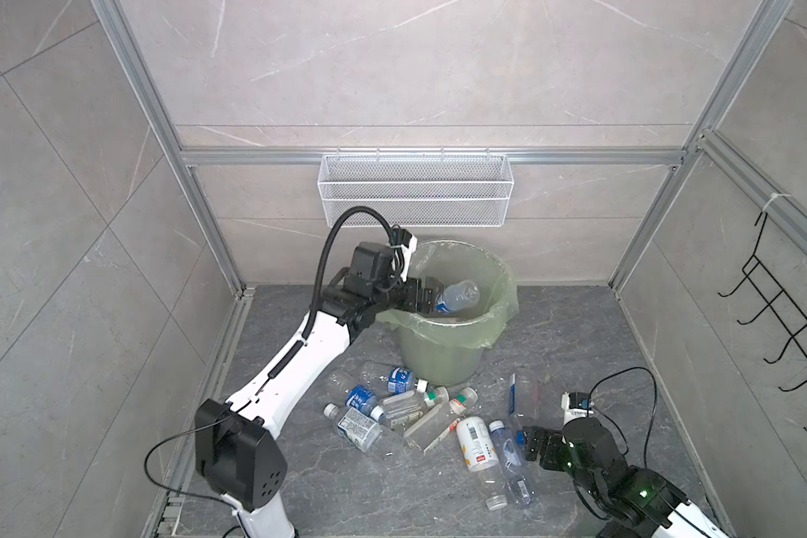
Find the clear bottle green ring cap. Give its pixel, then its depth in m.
(399, 411), 0.902 m
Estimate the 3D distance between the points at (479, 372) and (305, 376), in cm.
60.8
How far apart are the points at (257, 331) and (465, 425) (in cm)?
64.0
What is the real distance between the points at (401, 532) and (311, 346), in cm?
48.7
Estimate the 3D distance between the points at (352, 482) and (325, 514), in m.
0.083
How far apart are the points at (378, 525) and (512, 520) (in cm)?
27.3
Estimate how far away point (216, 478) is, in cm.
48.2
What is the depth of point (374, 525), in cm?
80.7
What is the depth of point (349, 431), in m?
0.867
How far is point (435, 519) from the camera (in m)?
0.814
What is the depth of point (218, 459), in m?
0.486
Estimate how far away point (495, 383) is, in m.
1.014
